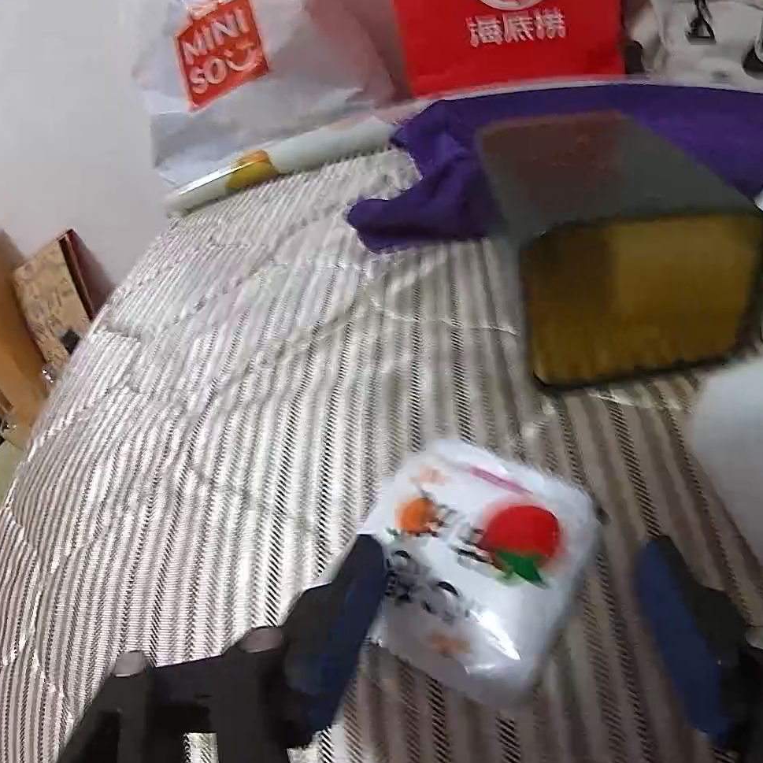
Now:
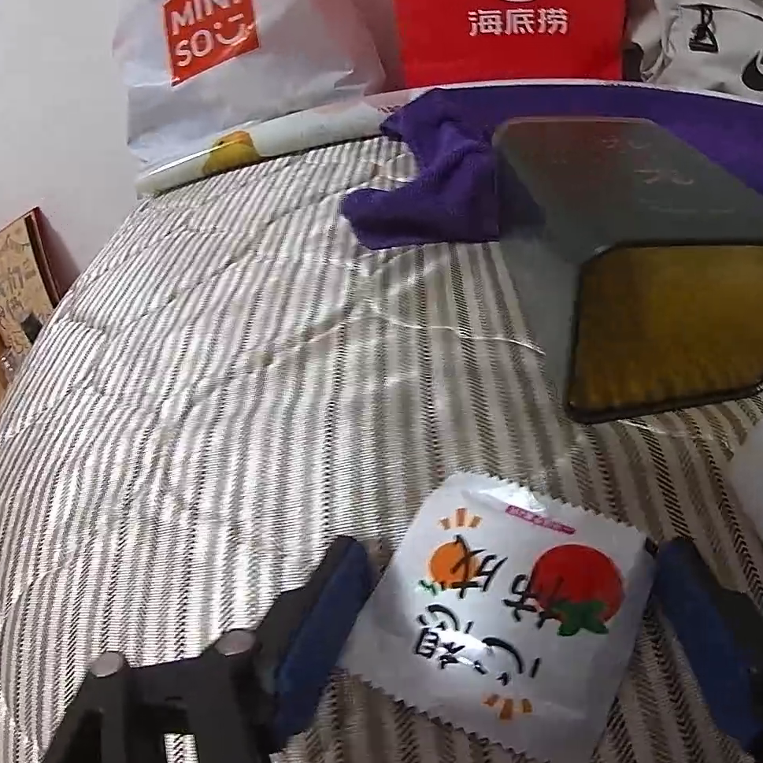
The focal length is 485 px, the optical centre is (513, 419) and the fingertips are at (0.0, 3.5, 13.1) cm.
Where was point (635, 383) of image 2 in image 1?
[605, 358]
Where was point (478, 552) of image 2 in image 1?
[442, 506]
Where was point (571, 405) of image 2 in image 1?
[541, 380]
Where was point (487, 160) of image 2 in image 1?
[474, 164]
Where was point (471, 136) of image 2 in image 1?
[463, 143]
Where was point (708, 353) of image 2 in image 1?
[673, 326]
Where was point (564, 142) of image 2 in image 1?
[538, 140]
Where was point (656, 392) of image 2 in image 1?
[625, 366]
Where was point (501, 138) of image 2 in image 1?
[482, 142]
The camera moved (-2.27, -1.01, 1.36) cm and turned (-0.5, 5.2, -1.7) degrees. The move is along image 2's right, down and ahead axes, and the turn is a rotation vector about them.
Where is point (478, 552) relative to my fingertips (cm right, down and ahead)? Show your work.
Match in image 1: (442, 506)
Lens distortion: small
Corrected for the turn = (442, 506) rotated by (0.5, -5.2, 1.7) degrees = (394, 500)
Shift in x = 394 - 478 = -84 px
Pixels from centre = 394 - 513 = -119 px
Depth = (focal length · move right - pixels from centre · move ahead) / shift = (485 · (-2.27) - (-119) · 1.36) / (-84) = (-1100.95 - (-161.84)) / (-84) = -939.11 / (-84) = 11.2 cm
Right of the camera = (x - centre x) · depth / focal length = (478 - 513) · 11.2 / 485 = -0.8 cm
Down from the camera = (y - centre y) · depth / focal length = (552 - 419) · 11.2 / 485 = 3.1 cm
From the fingertips = (right, down, depth) - fingertips = (-0.8, 3.1, 11.2) - (0.0, 3.5, 13.1) = (-0.8, -0.4, -1.9) cm
Between the fingers? yes
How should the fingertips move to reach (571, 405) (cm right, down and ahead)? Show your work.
Match in image 1: (541, 380)
Lens distortion: small
Corrected for the turn = (541, 380) rotated by (0.5, -5.2, 1.7) degrees = (498, 376)
Shift in x = 498 - 571 = -73 px
Pixels from centre = 498 - 513 = -15 px
Depth = (focal length · move right - pixels from centre · move ahead) / shift = (485 · (-2.27) - (-15) · 1.36) / (-73) = (-1100.95 - (-20.4)) / (-73) = -1080.55 / (-73) = 14.8 cm
Right of the camera = (x - centre x) · depth / focal length = (571 - 513) · 14.8 / 485 = 1.8 cm
Down from the camera = (y - centre y) · depth / focal length = (405 - 419) · 14.8 / 485 = -0.4 cm
From the fingertips = (right, down, depth) - fingertips = (1.8, -0.4, 14.8) - (0.0, 3.5, 13.1) = (1.8, -3.9, 1.7) cm
Between the fingers? no
